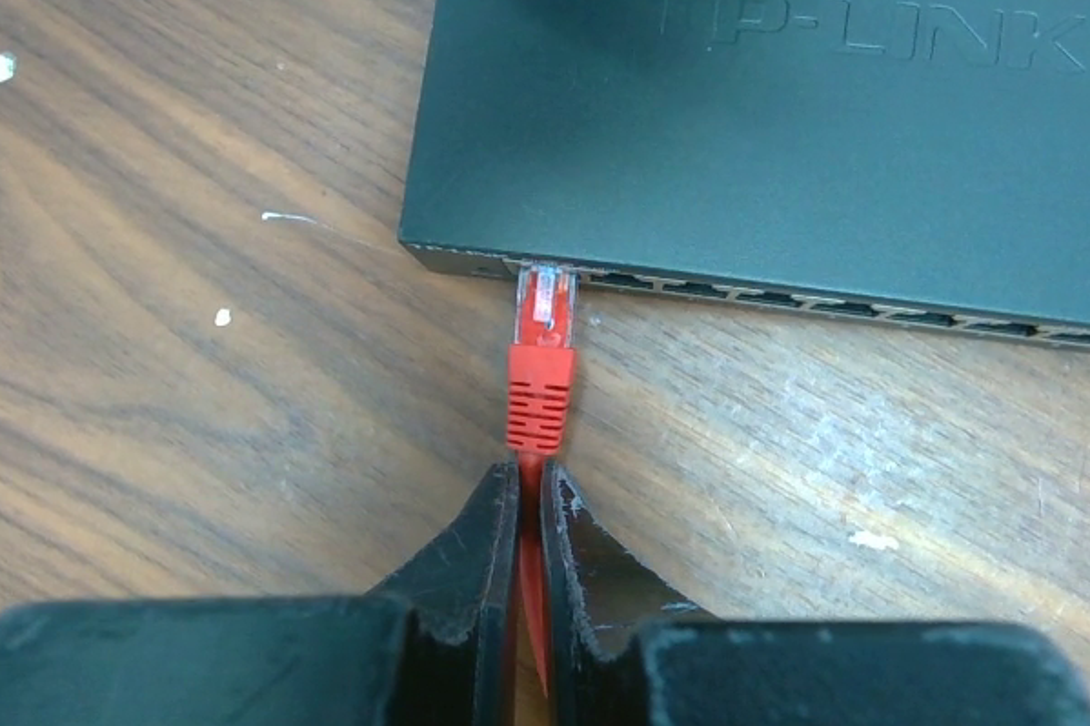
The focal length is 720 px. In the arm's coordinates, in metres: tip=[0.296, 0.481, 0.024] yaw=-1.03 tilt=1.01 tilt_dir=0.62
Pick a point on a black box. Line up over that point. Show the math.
Black box: at (847, 130)
Going straight down, the gripper lands at: (530, 481)
Gap right in the picture: about 0.060 m
Gap up in the picture: about 0.061 m
Picture right, in the arm's axes = (cos(yaw), sin(yaw)) = (cos(-1.03), sin(-1.03)) = (0.515, -0.857)
Picture up, in the arm's axes = (-sin(yaw), cos(yaw)) = (0.857, 0.515)
Move = gap right * picture right + gap up * picture up = 0.060 * (0.515, -0.857) + 0.061 * (0.857, 0.515) = (0.083, -0.020) m
New position = tip + move = (0.296, 0.481) + (0.083, -0.020) = (0.379, 0.461) m
Distance to move = sqrt(0.083^2 + (-0.020)^2) = 0.085 m
Lined up before the move (within 0.02 m)? 0.085 >= 0.02, so no
